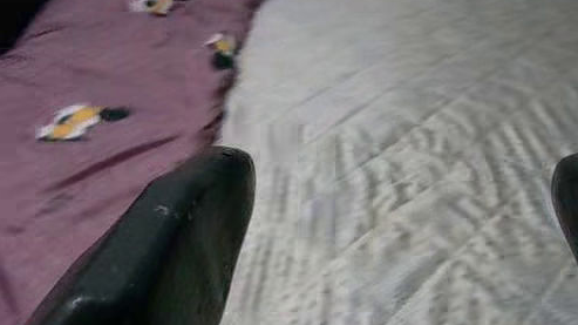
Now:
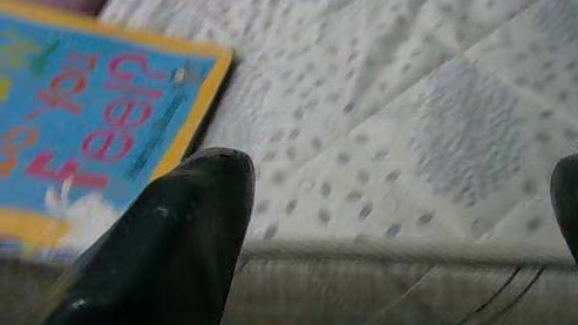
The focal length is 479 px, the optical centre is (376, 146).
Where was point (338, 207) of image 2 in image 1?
out of view
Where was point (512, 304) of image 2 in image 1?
out of view
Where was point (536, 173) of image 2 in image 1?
out of view
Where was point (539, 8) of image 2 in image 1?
out of view
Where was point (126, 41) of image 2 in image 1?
out of view
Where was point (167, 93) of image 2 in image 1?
out of view
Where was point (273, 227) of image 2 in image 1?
out of view
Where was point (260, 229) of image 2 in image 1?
out of view
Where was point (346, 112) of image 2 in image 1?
out of view
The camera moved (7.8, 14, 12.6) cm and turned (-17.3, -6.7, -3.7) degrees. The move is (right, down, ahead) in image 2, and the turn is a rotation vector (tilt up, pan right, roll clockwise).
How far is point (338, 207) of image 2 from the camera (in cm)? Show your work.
In image 1: out of view, so can't triangulate
Depth by eye ~ 25.7 cm
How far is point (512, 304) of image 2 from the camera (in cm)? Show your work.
In image 1: out of view, so can't triangulate
Depth by eye ~ 23.3 cm
